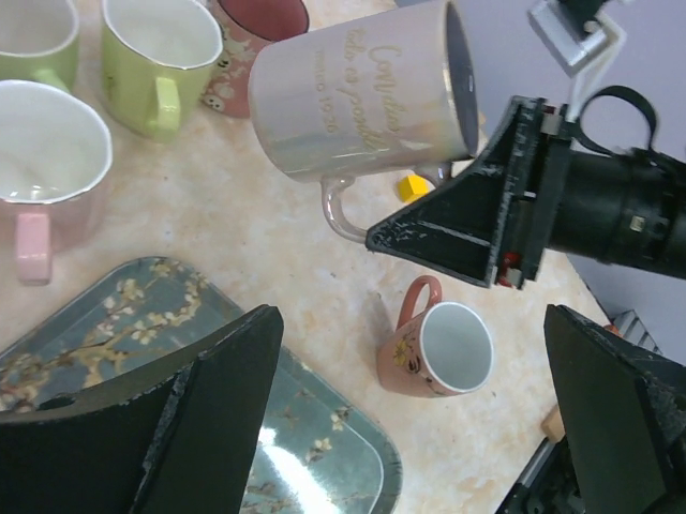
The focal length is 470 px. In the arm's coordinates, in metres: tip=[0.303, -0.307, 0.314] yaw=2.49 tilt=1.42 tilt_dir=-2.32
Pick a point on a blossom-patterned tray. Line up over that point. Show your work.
Blossom-patterned tray: pixel (326, 465)
Where the gripper would land: (214, 436)
Offset right in the picture ≈ 0.097 m
Offset up in the picture ≈ -0.014 m
Picture right, in the arm's axes = (cos(yaw), sin(yaw)) = (cos(2.49), sin(2.49)) = (-0.795, 0.606)
Picture up, in the arm's axes = (-sin(yaw), cos(yaw)) = (-0.606, -0.795)
Move = offset right · picture right + offset up · picture up = 0.097 · (-0.795, 0.606) + (-0.014) · (-0.606, -0.795) = (-0.069, 0.070) m
Goal = tip + move = (0.303, -0.307) + (-0.069, 0.070) = (0.234, -0.237) m
Distance to move = √((-0.069)² + 0.070²) = 0.098 m
Lined up before the move (within 0.02 m)? 0.098 ≥ 0.02, so no
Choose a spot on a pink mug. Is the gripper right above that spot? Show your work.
Pink mug: pixel (261, 21)
Where the gripper would land: (214, 436)
Offset right in the picture ≈ -0.056 m, after correcting for the viewing angle (in raw pixels, the point is right of the landing spot)
Offset up in the picture ≈ 0.333 m
Picture right, in the arm's axes = (cos(yaw), sin(yaw)) = (cos(2.49), sin(2.49)) = (-0.795, 0.606)
Picture up, in the arm's axes = (-sin(yaw), cos(yaw)) = (-0.606, -0.795)
Move = offset right · picture right + offset up · picture up = -0.056 · (-0.795, 0.606) + 0.333 · (-0.606, -0.795) = (-0.157, -0.299) m
Goal = tip + move = (0.303, -0.307) + (-0.157, -0.299) = (0.146, -0.606) m
Distance to move = √((-0.157)² + (-0.299)²) = 0.338 m
Lined up (within 0.02 m)? 0.338 ≥ 0.02, so no
